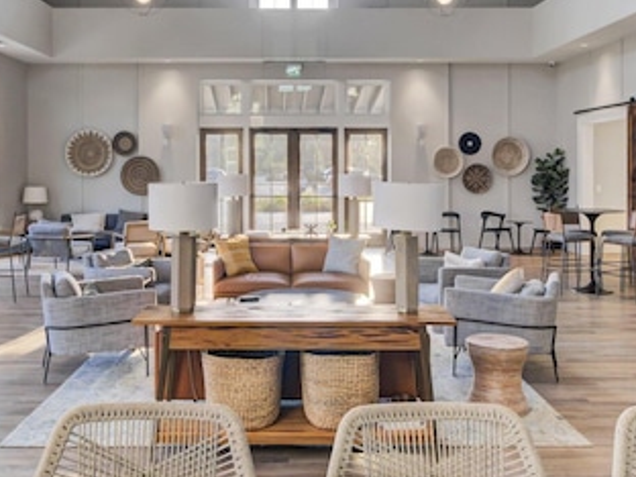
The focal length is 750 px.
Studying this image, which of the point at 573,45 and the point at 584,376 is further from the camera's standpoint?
the point at 573,45

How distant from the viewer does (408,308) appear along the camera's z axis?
4222 millimetres

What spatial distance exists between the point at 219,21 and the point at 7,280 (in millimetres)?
5271

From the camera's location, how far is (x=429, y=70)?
13.0 meters

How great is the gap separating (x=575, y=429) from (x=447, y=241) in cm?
914

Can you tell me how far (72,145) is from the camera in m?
12.8

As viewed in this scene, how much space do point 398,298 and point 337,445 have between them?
271cm

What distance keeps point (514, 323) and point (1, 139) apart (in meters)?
9.28

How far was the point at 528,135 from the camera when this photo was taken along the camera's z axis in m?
13.1

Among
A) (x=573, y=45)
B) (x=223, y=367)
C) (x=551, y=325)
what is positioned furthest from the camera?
(x=573, y=45)

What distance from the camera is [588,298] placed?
8.72 metres

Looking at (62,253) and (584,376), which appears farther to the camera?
(62,253)

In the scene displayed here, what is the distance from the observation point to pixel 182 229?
4188 millimetres

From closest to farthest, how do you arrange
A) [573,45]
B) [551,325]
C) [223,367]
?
[223,367], [551,325], [573,45]

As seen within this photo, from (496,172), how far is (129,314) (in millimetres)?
9048

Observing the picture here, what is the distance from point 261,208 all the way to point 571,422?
9.13 meters

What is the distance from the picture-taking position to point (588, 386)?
17.3 ft

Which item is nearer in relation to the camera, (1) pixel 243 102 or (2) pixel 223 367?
(2) pixel 223 367

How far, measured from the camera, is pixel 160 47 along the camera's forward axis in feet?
39.6

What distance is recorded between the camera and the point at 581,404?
193 inches

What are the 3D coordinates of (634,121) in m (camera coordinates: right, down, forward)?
(4.35, -1.63, 10.37)

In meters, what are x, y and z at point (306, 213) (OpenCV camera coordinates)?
(-0.20, -0.47, 13.23)

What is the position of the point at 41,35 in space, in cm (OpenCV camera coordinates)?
(-439, -322, 1155)
